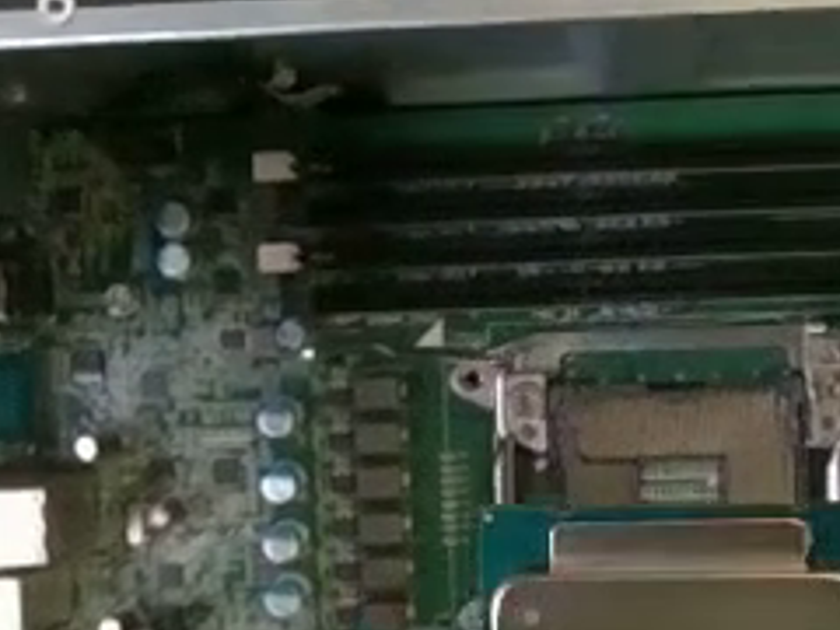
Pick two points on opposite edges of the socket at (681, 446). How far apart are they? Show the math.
True size: about 5.6 cm
Edge pixels: (554, 446), (799, 446)
Apparent size = 799 - 554 = 245 px
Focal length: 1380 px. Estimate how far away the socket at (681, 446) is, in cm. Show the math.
Depth = focal length * true size / apparent size = 1380 * 5.6 / 245 = 31.5 cm
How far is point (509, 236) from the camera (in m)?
0.32
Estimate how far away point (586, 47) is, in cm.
27.2
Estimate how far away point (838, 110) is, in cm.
32.2
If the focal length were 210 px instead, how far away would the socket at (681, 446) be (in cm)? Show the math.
Depth = focal length * true size / apparent size = 210 * 5.6 / 245 = 4.8 cm
